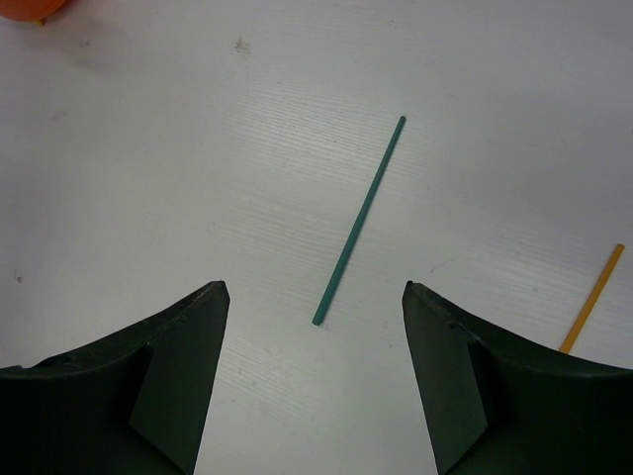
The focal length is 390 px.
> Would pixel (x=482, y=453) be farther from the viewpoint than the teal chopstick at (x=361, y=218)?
nope
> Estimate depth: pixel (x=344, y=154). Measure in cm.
About 33.3 centimeters from the camera.
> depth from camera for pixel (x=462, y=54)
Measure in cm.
30.9 centimeters from the camera.
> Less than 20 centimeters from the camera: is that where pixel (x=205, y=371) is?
yep
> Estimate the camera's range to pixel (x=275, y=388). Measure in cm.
Depth: 33.9 centimeters.
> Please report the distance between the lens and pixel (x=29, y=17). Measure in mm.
Somewhere near 423 millimeters.
